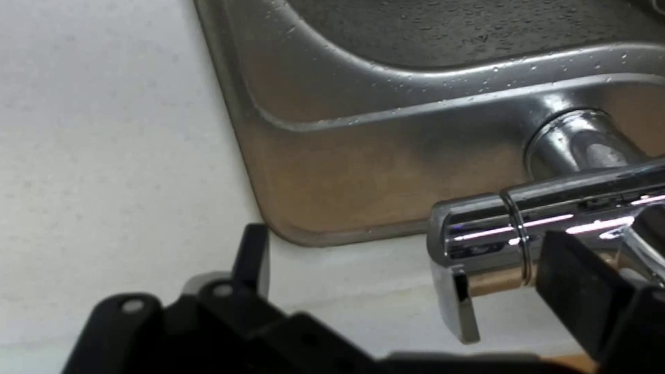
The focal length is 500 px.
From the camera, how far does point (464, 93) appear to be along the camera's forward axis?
0.284 meters

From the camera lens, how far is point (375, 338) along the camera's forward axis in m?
0.332

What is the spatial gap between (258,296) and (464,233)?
15.7 centimetres

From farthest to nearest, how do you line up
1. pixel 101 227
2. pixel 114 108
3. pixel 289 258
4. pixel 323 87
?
pixel 289 258 > pixel 101 227 > pixel 323 87 > pixel 114 108

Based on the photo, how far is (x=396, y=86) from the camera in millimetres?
281

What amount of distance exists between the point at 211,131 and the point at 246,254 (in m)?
0.146

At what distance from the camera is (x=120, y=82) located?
24.2cm

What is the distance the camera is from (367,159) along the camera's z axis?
0.301 metres

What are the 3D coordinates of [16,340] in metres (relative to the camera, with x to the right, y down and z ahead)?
(-0.231, 0.112, 0.358)

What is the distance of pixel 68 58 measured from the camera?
0.764 ft

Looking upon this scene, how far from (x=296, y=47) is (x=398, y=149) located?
0.085 meters

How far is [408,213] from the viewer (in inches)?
12.78

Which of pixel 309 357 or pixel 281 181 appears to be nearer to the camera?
pixel 309 357

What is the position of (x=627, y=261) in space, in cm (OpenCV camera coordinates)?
(13.1, 3.3, 22.9)

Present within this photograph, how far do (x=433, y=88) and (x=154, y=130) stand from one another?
0.153 metres

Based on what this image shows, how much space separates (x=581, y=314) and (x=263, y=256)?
87 mm

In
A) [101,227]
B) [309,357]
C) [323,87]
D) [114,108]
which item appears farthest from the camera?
[101,227]

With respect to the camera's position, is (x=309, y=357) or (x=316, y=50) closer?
(x=309, y=357)

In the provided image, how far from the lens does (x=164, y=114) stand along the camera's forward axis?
255mm

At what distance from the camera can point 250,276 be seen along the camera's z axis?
0.122 m

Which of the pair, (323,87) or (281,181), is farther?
(281,181)

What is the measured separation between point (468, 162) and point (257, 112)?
5.11 inches

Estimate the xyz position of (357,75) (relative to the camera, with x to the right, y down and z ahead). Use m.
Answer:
(0.013, -0.061, 0.276)
